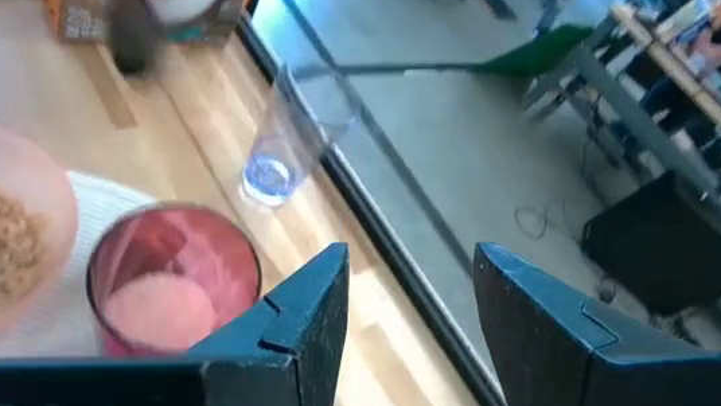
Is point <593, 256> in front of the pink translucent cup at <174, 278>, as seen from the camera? no
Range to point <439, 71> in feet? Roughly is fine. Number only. 9
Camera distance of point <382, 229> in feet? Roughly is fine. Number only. 2
